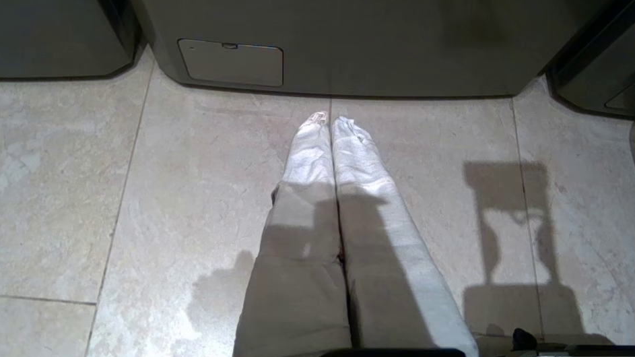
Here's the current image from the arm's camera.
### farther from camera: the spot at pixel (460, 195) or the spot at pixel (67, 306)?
Comparing the spot at pixel (460, 195) with the spot at pixel (67, 306), the object at greater depth is the spot at pixel (460, 195).

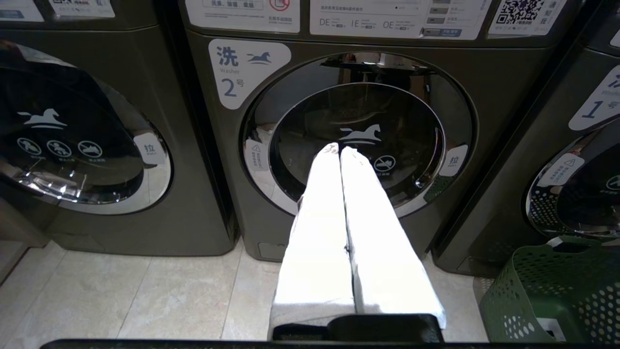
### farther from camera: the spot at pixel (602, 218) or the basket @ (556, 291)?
Comparing the spot at pixel (602, 218) with the basket @ (556, 291), the object at greater depth is the basket @ (556, 291).

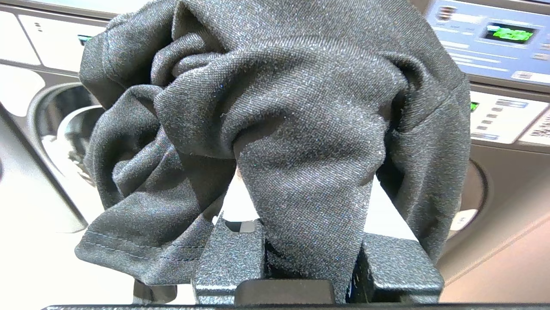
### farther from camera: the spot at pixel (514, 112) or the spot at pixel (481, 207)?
Comparing the spot at pixel (514, 112) with the spot at pixel (481, 207), the object at greater depth is the spot at pixel (481, 207).

